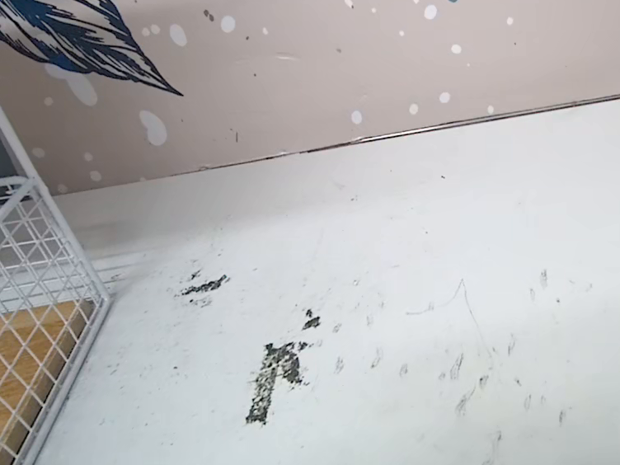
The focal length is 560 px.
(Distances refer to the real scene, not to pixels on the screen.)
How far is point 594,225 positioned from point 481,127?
15.0cm

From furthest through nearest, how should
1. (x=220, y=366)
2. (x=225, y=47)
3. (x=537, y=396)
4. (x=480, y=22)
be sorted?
(x=225, y=47) → (x=480, y=22) → (x=220, y=366) → (x=537, y=396)

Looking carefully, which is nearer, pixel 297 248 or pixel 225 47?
pixel 297 248

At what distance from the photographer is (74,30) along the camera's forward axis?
490 mm

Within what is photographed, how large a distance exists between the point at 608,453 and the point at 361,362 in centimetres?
12.5

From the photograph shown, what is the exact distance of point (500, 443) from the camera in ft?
0.735

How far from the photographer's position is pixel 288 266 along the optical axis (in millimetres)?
361

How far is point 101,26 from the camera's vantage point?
0.487 m

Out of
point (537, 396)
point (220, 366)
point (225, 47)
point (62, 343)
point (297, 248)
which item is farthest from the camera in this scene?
point (225, 47)

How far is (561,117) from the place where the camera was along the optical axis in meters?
0.419

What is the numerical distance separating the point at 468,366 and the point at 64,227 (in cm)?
22.4

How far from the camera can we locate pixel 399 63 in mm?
471

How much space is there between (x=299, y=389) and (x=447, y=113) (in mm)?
293

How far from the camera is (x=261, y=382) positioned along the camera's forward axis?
294 millimetres

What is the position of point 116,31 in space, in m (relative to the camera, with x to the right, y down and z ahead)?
(-0.137, -0.144, 0.488)

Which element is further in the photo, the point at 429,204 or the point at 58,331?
the point at 429,204

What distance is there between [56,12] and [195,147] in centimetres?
12.7

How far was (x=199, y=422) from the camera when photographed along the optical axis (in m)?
0.287

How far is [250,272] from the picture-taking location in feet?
1.204

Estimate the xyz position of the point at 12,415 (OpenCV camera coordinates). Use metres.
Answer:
(-0.122, 0.075, 0.296)

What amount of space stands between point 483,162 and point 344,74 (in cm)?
14.9

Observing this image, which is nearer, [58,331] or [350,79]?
[58,331]

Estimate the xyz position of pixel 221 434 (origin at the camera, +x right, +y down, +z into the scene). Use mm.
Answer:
(-36, 85, 277)
